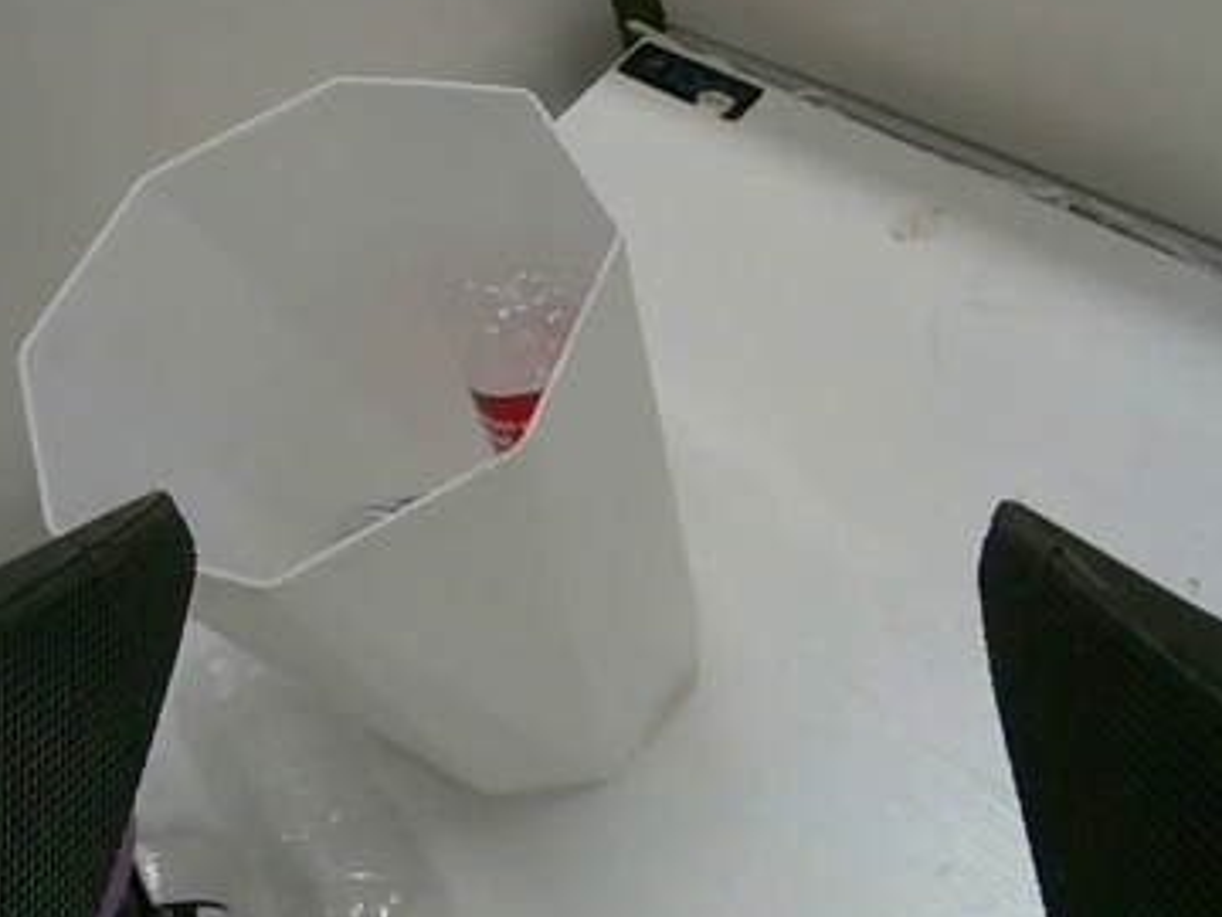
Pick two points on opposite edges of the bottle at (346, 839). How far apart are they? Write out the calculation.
Real size ≈ 6.9 cm
Endpoints: (267, 879), (394, 815)
Size in the image = sqrt((394 - 267)^2 + (879 - 815)^2) = 142 px
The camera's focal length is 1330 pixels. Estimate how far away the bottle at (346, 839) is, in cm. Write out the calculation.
Distance from the camera = focal length * real size / size in the image = 1330 * 6.9 / 142 = 64.6 cm
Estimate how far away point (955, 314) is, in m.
0.74
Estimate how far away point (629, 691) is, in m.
0.58
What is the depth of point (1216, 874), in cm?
8.8
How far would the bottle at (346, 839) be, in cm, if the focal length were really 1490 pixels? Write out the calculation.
Distance from the camera = focal length * real size / size in the image = 1490 * 6.9 / 142 = 72.4 cm
